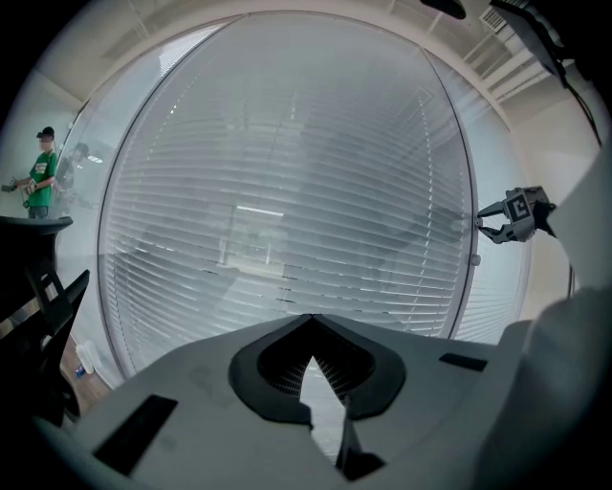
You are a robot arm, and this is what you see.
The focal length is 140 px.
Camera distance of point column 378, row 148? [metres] The camera is 0.251 m from point column 378, row 148.
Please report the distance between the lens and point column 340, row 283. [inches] Depth: 9.7 in.
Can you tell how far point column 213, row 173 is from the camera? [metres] 0.227 m, roughly.
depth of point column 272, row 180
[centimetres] 23.6 cm.
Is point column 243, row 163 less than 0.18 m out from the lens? no
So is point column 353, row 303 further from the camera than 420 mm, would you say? no
